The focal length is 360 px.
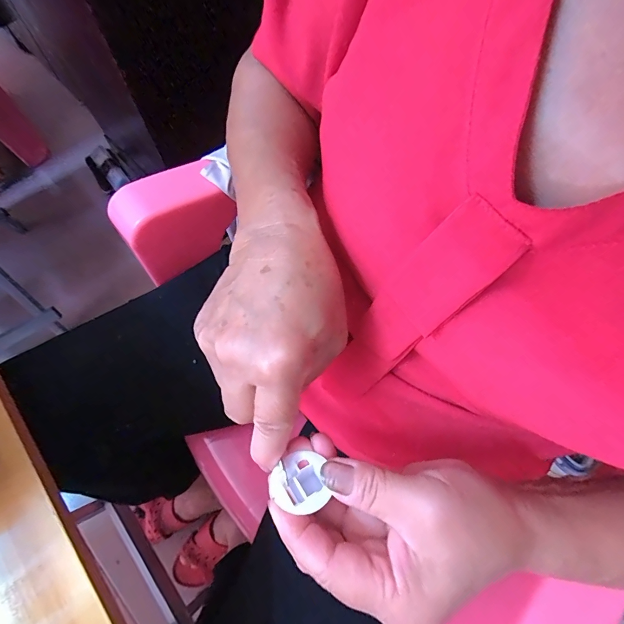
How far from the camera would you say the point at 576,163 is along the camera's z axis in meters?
0.14

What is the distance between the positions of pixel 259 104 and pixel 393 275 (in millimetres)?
169

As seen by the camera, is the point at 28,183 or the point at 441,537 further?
the point at 28,183

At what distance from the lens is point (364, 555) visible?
0.16 m

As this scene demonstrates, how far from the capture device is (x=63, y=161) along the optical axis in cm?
100.0

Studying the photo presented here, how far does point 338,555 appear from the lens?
0.16 m

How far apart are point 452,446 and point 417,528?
0.09 metres

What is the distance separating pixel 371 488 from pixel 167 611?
1.927 ft

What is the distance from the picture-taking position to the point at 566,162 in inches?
5.76

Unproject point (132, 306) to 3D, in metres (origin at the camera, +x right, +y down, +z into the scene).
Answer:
(-0.191, -0.005, 0.382)

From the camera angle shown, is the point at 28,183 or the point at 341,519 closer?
the point at 341,519

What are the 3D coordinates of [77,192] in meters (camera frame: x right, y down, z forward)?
(-0.613, -0.313, 0.945)

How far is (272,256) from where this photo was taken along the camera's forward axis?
0.18 metres

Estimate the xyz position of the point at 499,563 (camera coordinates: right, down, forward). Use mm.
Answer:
(82, 110, 153)

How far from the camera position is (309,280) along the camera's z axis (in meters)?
0.17

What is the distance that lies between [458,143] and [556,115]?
0.122 ft

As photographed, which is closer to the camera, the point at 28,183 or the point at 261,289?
the point at 261,289

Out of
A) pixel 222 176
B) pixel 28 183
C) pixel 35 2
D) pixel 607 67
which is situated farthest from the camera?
pixel 28 183

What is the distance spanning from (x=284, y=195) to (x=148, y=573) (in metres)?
0.65

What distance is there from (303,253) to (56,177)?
3.669 ft

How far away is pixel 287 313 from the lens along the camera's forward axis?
166mm

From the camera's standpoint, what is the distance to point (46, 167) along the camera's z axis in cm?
98.1

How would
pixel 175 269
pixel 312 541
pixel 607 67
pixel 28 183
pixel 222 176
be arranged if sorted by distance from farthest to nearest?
pixel 28 183 > pixel 175 269 > pixel 222 176 > pixel 312 541 > pixel 607 67
